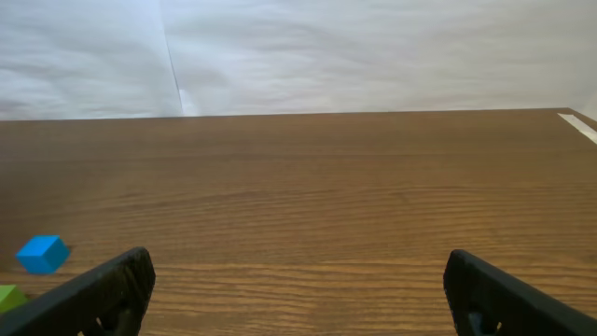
[INFO] camera proximity the point at <506, 206> vs the point at <49, 61>: The point at <506, 206>.
[INFO] camera proximity the point at <51, 311> vs the point at <482, 42>: The point at <51, 311>.
[INFO] camera proximity the point at <520, 49> vs the point at <339, 234>: The point at <339, 234>.
[INFO] the point at <339, 234> → the white sheet at <374, 56> length: 0.378 meters.
[INFO] the point at <51, 311> ↔ the point at <520, 49> distance: 0.736 meters.
